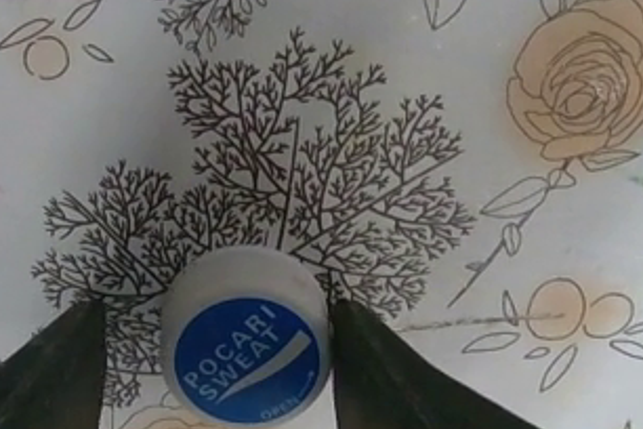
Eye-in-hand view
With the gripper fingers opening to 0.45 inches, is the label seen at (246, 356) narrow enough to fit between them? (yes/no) No
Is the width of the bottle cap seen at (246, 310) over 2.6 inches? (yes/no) No
